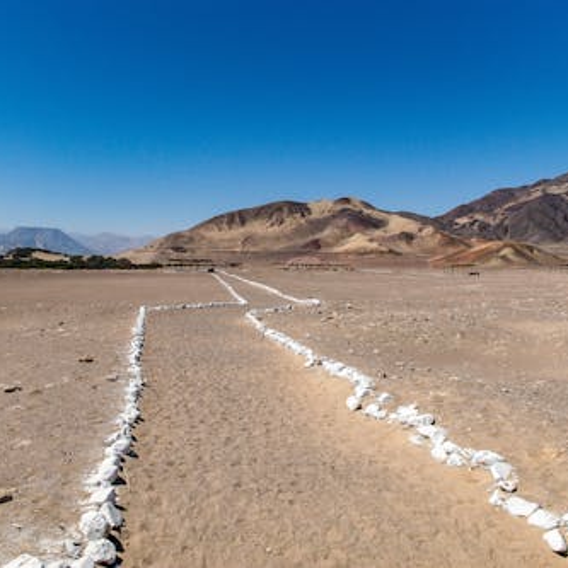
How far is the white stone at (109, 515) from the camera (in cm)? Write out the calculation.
Opposite edges: (103, 503), (121, 526)
Physical span ≈ 28.4 cm
Span in the image = √((121 − 103)² + (526 − 503)²) = 29 px
Focal length ≈ 570 px
Distance = focal length × physical span / span in the image = 570 × 28.4 / 29 = 558.2 cm
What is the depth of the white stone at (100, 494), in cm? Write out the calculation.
Opposite edges: (88, 498), (115, 494)
Physical span ≈ 28.5 cm
Span in the image = √((115 − 88)² + (498 − 494)²) = 27 px
Distance = focal length × physical span / span in the image = 570 × 28.5 / 27 = 601.7 cm
